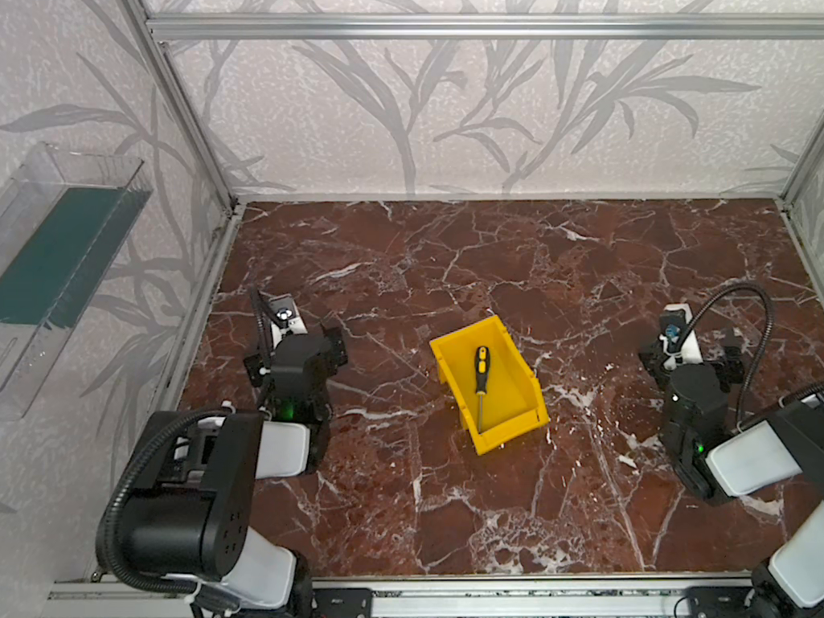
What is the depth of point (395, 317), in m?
1.054
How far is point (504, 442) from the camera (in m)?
0.894
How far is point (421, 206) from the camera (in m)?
1.228
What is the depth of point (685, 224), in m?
1.203
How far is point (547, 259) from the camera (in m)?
1.142
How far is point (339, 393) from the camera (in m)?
0.962
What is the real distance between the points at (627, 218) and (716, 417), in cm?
56.7
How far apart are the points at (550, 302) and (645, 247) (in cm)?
23.7
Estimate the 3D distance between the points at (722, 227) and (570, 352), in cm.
43.8
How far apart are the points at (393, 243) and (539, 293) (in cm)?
30.5
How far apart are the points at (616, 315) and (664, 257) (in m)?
0.173
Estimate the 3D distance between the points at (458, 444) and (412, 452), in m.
0.070
